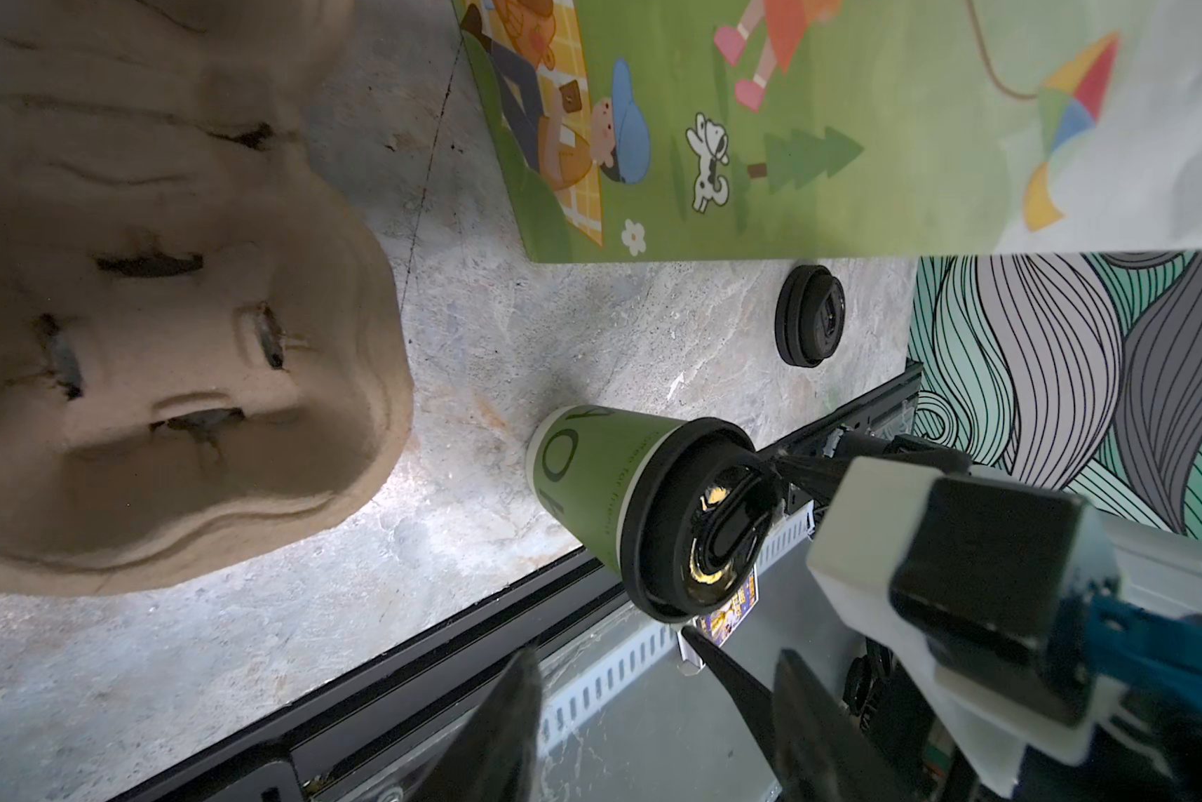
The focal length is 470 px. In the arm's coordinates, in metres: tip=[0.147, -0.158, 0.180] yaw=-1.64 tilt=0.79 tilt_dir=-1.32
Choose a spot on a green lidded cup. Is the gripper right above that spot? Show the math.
Green lidded cup: at (578, 473)
Where the gripper would land: (386, 453)
Offset right in the picture ≈ 0.066 m
Offset up in the picture ≈ -0.011 m
Picture right, in the arm's axes = (cos(yaw), sin(yaw)) = (cos(-1.64), sin(-1.64)) = (-0.069, -0.998)
Picture up, in the arm's axes = (-sin(yaw), cos(yaw)) = (0.998, -0.069)
Move = offset right × picture right + offset up × picture up = 0.066 × (-0.069, -0.998) + (-0.011) × (0.998, -0.069) = (-0.016, -0.065) m
Target = tip + move = (0.147, -0.158) + (-0.016, -0.065) = (0.131, -0.223) m
Distance to move = √((-0.016)² + (-0.065)²) = 0.067 m
Lined up (within 0.02 m)? 0.067 ≥ 0.02, so no
